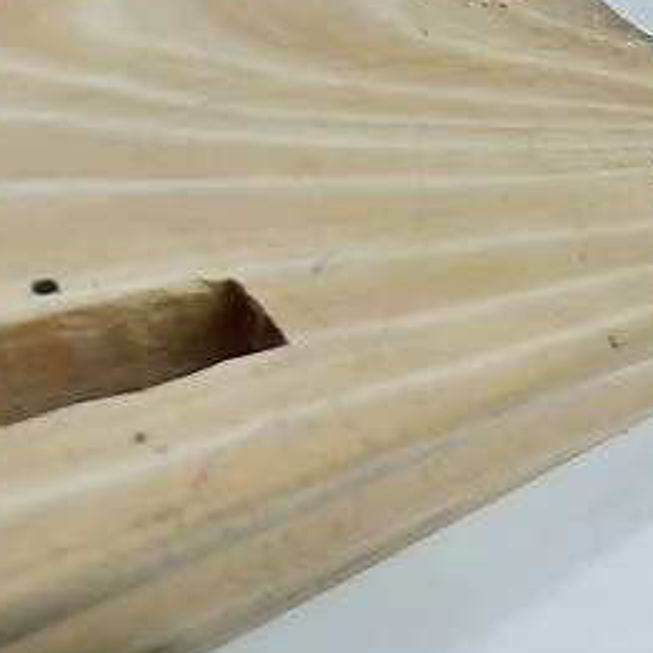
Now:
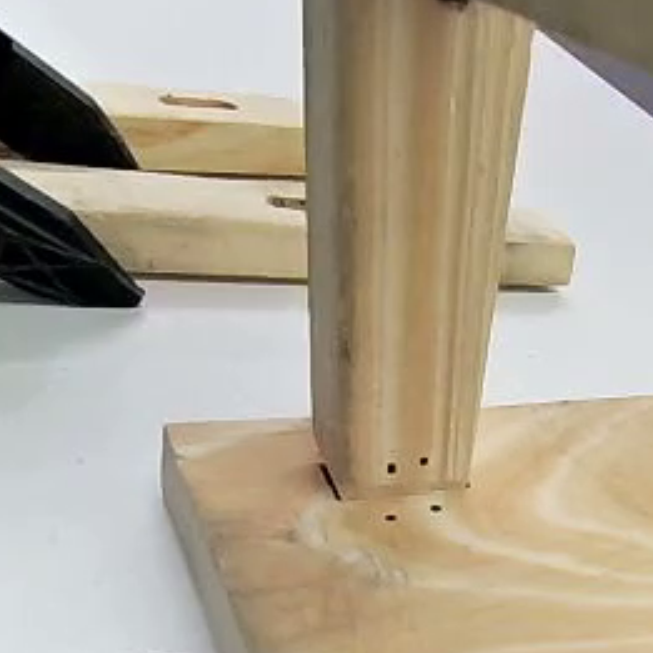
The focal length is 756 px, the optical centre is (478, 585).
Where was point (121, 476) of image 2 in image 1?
out of view
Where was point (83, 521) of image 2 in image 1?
out of view
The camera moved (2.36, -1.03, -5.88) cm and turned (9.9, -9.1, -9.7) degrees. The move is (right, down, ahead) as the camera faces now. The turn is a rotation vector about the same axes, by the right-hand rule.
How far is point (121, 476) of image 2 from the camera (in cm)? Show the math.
Match in image 1: out of view, so can't triangulate
Depth by eye ≈ 21.5 cm
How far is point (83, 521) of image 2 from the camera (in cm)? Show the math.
Match in image 1: out of view, so can't triangulate
Depth by eye ≈ 20.2 cm
